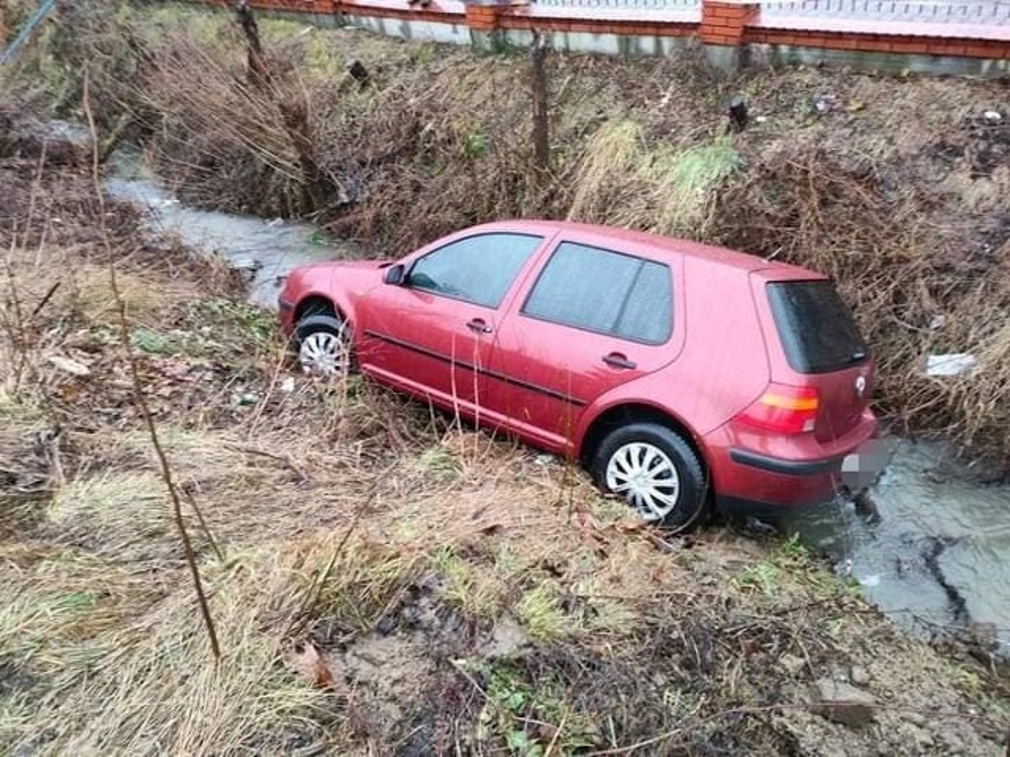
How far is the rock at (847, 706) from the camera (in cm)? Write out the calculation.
Edge pixels: (810, 692), (874, 717)
Physical size ≈ 24.9 cm
Size in the image = √((874 - 810)² + (717 - 692)²) = 69 px
Focal length ≈ 850 px
Distance from the camera = focal length · physical size / size in the image = 850 · 24.9 / 69 = 306.7 cm
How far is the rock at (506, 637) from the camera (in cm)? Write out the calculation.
Edge pixels: (484, 645), (528, 645)
Physical size ≈ 15.9 cm
Size in the image = 528 - 484 = 44 px
Distance from the camera = focal length · physical size / size in the image = 850 · 15.9 / 44 = 307.2 cm
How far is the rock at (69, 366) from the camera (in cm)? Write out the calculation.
Edge pixels: (47, 356), (90, 375)
Physical size ≈ 28.3 cm
Size in the image = √((90 - 47)² + (375 - 356)²) = 47 px
Distance from the camera = focal length · physical size / size in the image = 850 · 28.3 / 47 = 511.8 cm
